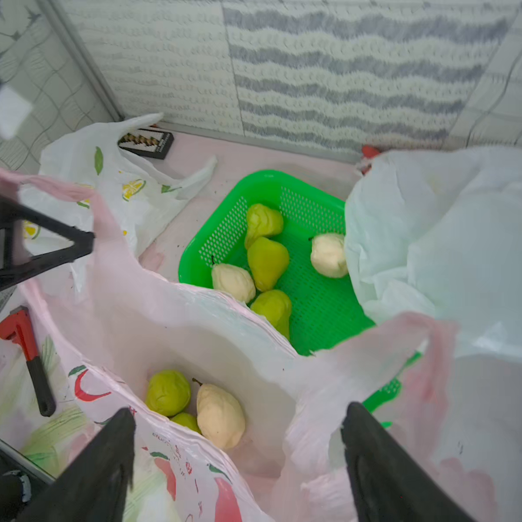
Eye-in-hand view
I need to move sideways to line up with the green basket at x=328, y=316, and the move is 155 mm right.
